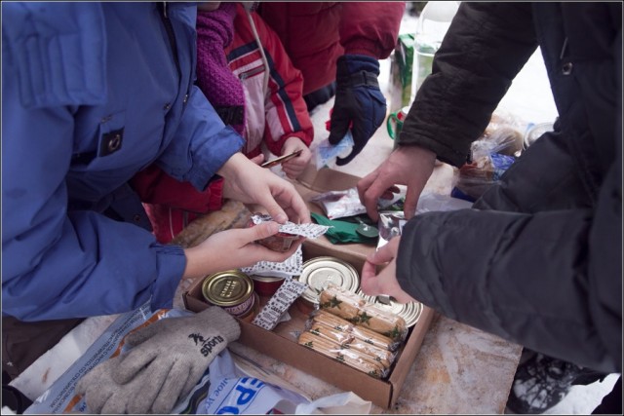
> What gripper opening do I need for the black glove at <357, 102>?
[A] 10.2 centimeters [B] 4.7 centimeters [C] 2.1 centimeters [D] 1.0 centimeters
A
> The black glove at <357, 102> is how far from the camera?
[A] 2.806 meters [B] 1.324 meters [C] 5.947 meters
B
